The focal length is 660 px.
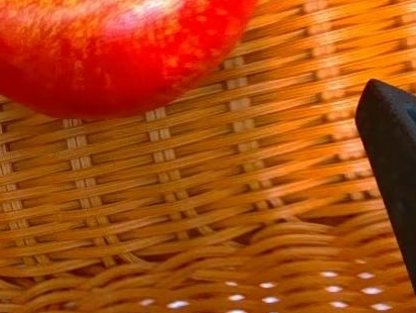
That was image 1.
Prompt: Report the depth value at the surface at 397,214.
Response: about 0.116 m

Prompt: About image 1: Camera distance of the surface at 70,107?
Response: about 0.139 m

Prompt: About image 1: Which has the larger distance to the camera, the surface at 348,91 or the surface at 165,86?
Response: the surface at 348,91

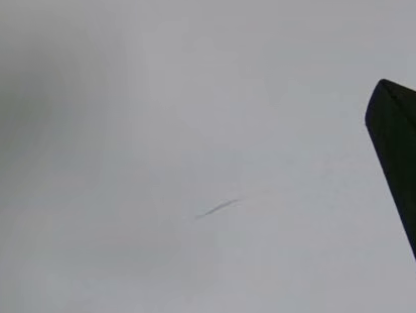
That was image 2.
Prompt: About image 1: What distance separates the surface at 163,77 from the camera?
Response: about 0.136 m

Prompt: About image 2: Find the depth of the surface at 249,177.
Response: about 0.329 m

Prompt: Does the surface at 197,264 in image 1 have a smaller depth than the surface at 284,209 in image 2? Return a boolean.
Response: true

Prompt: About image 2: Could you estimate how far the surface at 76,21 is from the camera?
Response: about 0.314 m

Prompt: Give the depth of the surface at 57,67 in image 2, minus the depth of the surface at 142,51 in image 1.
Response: 0.179 m

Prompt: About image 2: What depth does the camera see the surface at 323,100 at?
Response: about 0.341 m

